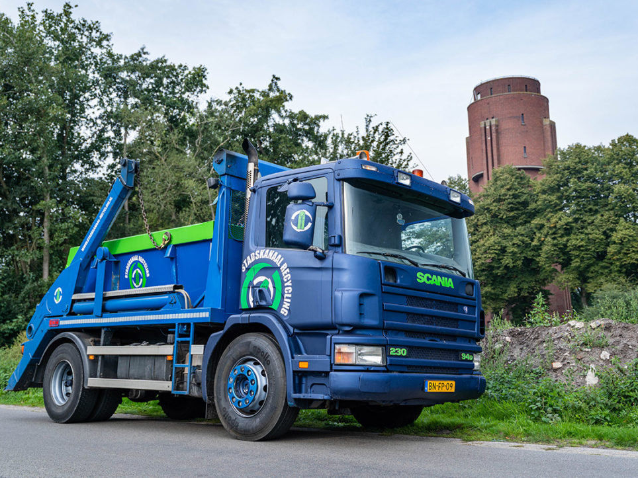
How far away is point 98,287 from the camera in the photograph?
9.38 m

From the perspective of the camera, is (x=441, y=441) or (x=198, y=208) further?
(x=198, y=208)

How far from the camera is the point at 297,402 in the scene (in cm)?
632

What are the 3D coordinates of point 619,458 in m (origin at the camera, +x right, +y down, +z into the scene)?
(2.66, 1.94, 5.64)

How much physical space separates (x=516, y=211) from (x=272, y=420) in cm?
3995

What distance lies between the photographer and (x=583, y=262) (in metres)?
39.1

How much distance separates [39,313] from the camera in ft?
33.8

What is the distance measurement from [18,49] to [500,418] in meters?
30.6

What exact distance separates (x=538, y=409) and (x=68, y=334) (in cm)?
664

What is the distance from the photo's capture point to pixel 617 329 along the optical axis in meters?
8.89

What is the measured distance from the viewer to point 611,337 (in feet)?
28.8

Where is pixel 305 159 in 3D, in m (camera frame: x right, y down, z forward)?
(-0.81, -4.72, 37.98)

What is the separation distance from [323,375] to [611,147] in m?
41.6

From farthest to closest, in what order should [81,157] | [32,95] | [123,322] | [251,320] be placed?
[81,157] > [32,95] > [123,322] > [251,320]

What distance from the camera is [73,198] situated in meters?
34.5

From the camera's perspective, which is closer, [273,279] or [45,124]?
[273,279]

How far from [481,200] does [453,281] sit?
130 feet

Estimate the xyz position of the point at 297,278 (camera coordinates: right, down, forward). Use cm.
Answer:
(-22, 41, 660)

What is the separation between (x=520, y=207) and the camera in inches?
1726

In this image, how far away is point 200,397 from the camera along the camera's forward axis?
7.42m

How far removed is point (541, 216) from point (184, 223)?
23.8m

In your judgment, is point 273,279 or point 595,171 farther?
point 595,171

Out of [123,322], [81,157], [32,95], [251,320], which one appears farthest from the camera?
[81,157]
